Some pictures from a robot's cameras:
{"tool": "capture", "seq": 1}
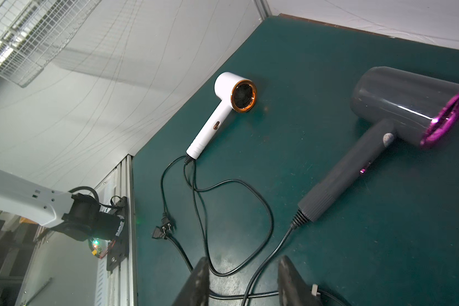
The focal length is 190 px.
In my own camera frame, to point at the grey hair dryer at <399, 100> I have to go up.
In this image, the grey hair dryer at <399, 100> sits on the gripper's right.
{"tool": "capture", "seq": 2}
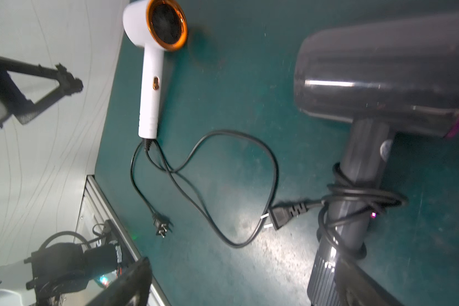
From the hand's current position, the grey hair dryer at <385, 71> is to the right.
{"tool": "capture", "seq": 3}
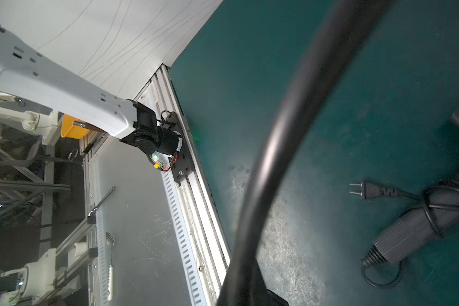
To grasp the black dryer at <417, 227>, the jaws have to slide right.
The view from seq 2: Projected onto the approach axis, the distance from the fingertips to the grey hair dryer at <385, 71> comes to 8.3 cm.
